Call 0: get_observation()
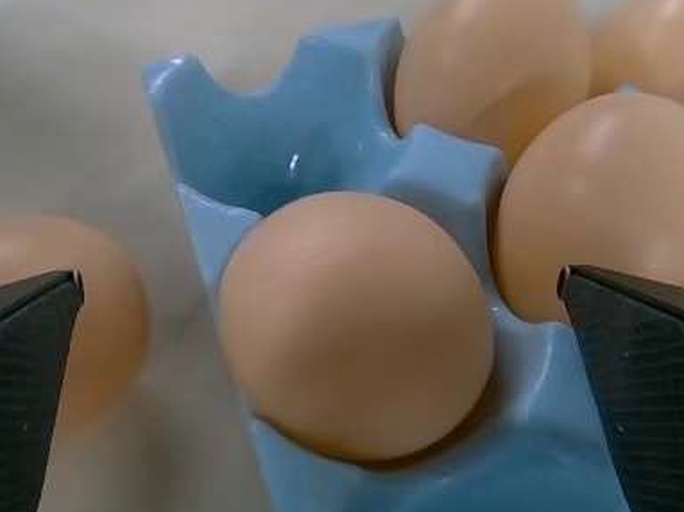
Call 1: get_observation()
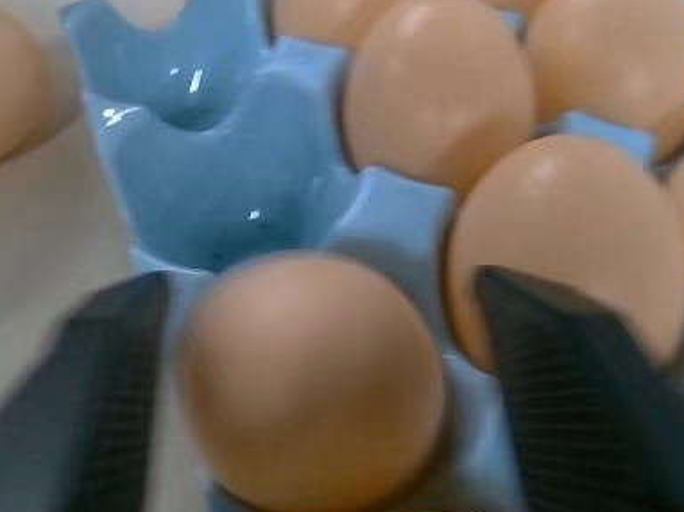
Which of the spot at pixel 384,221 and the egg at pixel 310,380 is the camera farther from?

The spot at pixel 384,221

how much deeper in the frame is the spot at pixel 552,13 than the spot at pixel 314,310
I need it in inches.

About 2.3 inches

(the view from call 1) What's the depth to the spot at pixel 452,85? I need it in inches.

About 5.1 inches

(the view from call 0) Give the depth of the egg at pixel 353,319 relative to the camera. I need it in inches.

About 3.6 inches

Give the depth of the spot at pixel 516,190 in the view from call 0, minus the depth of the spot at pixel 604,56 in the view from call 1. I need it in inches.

-1.0 inches

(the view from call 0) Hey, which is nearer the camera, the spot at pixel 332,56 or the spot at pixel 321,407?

The spot at pixel 321,407

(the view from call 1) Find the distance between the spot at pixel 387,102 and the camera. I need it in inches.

About 5.2 inches

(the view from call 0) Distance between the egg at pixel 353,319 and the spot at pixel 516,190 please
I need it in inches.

About 1.8 inches

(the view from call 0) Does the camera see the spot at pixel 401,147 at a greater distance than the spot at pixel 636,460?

Yes

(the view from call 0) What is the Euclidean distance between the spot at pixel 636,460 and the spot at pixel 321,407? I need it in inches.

About 1.5 inches

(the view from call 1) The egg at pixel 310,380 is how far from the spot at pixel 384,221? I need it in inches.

About 1.5 inches

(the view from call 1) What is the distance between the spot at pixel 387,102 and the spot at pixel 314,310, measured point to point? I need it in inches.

About 2.1 inches

